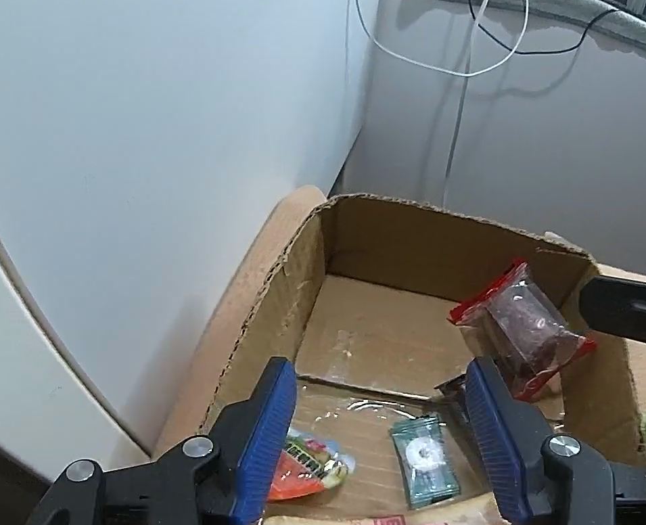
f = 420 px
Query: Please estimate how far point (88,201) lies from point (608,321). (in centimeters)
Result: About 17.3 cm, straight-line.
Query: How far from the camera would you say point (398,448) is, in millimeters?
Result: 181 mm or so.
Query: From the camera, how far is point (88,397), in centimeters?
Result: Its depth is about 13.1 cm.
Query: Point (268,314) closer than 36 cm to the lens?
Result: yes
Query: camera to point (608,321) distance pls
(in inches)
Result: Maybe 4.2 in.
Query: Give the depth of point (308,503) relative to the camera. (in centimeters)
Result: Roughly 16.3 cm from the viewpoint.
